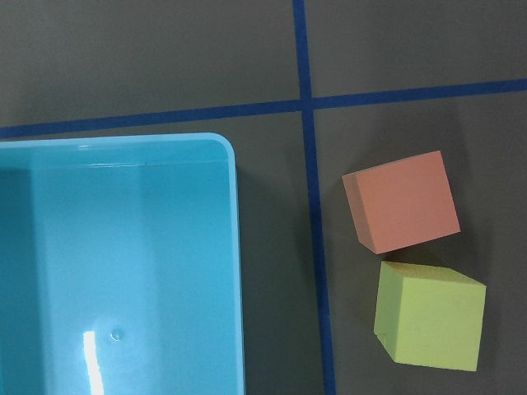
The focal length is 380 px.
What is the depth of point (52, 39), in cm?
33.4
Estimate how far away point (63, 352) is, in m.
0.345
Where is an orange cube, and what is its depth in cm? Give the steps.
Pixel: (401, 205)
Endpoints: (390, 162), (412, 245)
Apparent span = √((412 − 390)² + (245 − 162)²) = 86 px
True span ≈ 6.2 cm
Distance = focal length × true span / apparent span = 380 × 6.2 / 86 = 27.4 cm
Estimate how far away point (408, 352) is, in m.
0.277
